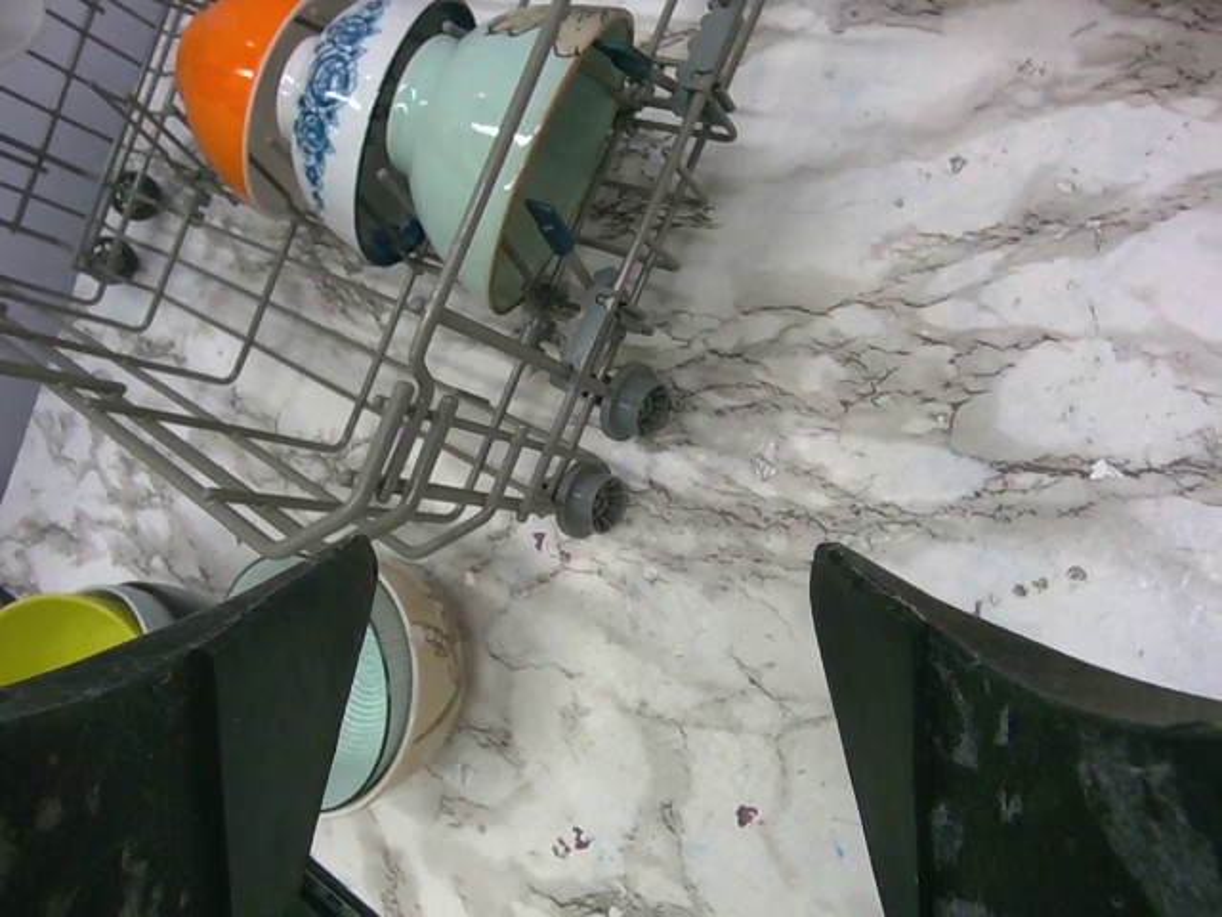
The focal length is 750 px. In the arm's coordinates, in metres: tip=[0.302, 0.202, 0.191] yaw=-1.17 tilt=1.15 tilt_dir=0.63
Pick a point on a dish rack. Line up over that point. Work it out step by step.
Dish rack: at (316, 392)
Where the gripper would land: (807, 597)
Error right in the image: about -0.290 m
Error up in the image: about 0.133 m
Image right, in the arm's axes = (cos(yaw), sin(yaw)) = (cos(-1.17), sin(-1.17)) = (0.390, -0.921)
Image up, in the arm's axes = (-sin(yaw), cos(yaw)) = (0.921, 0.390)
Move = error right * image right + error up * image up = -0.290 * (0.390, -0.921) + 0.133 * (0.921, 0.390) = (0.009, 0.319) m
Target = tip + move = (0.302, 0.202) + (0.009, 0.319) = (0.311, 0.521) m
Distance to move = sqrt(0.009^2 + 0.319^2) = 0.319 m
Already lined up (within 0.02 m)? 0.319 >= 0.02, so no
